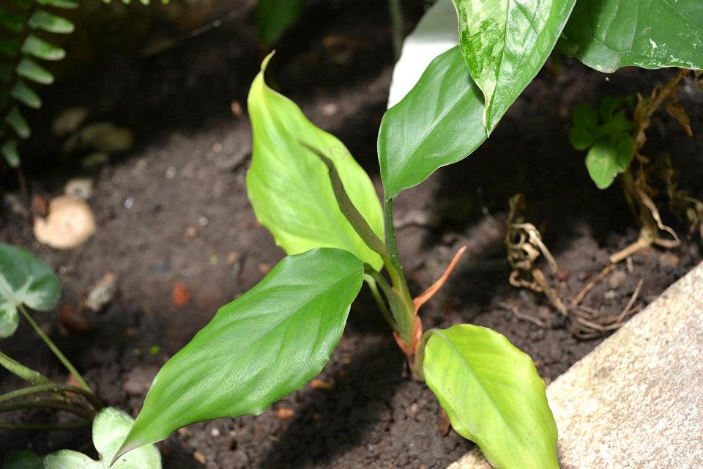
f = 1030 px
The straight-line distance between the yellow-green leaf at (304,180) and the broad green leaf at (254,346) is 129 mm.
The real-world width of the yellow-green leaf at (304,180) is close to 69 mm.
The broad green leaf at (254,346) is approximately 58 mm in width.
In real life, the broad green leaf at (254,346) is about 163 mm long.
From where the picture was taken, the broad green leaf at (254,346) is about 554 mm away.
